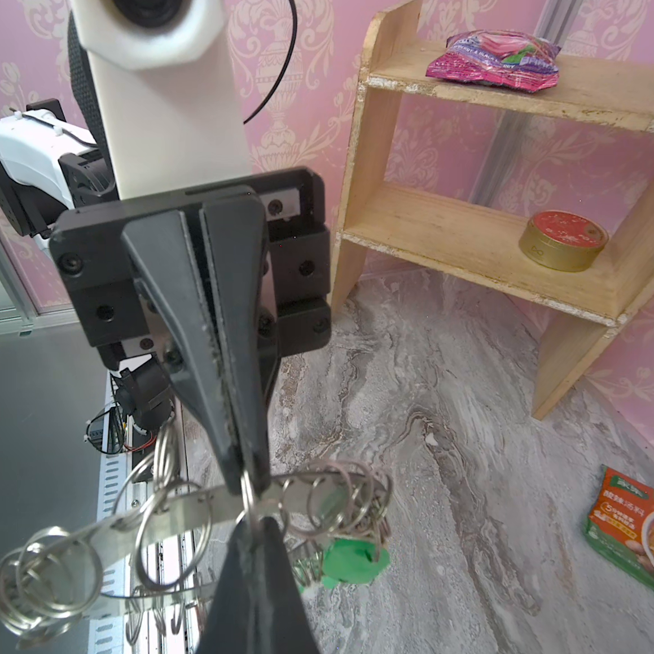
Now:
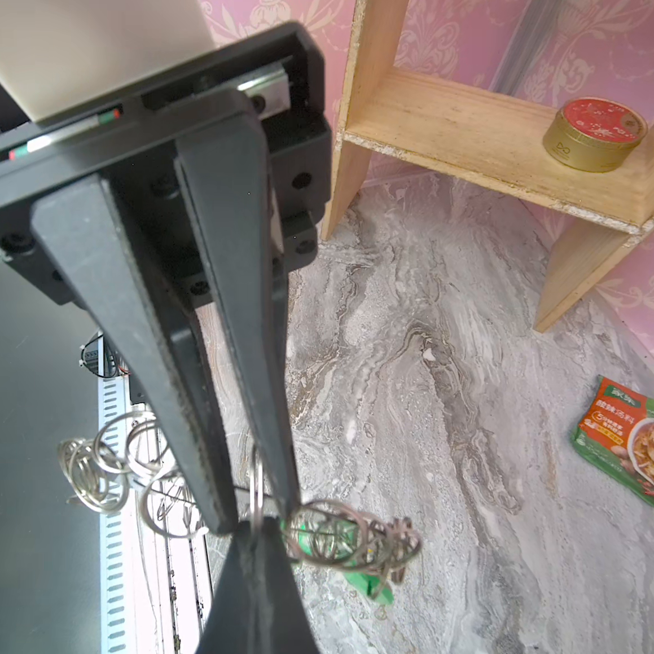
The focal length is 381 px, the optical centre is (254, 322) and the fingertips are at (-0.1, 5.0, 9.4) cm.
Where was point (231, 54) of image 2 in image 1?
[256, 176]
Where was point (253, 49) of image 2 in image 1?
[272, 174]
